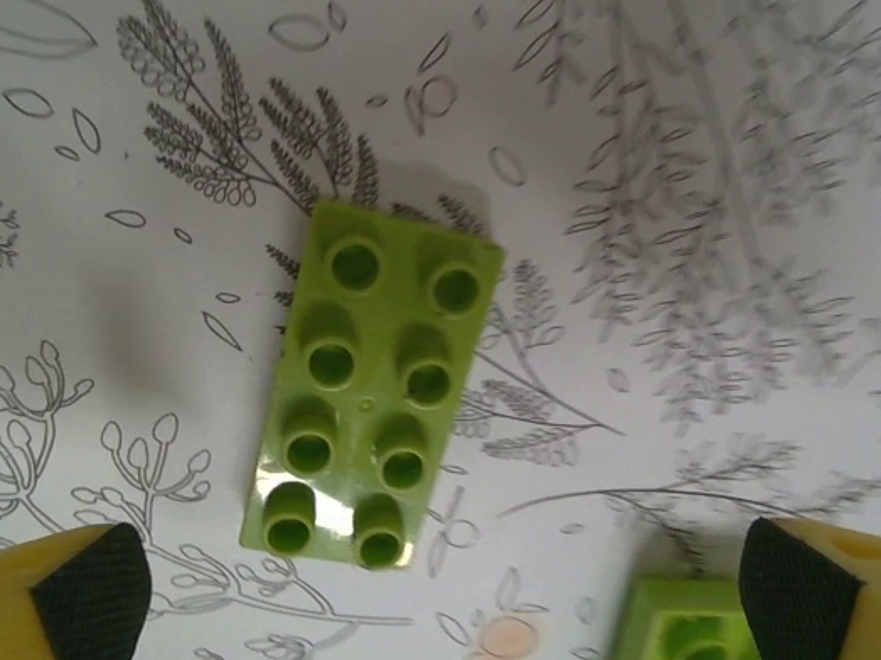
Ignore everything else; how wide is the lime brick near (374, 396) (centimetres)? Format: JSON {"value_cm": 3.1}
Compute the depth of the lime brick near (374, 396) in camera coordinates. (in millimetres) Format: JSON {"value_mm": 111}
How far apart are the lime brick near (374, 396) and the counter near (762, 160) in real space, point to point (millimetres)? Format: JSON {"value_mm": 82}
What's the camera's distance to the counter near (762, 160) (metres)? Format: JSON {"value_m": 0.118}
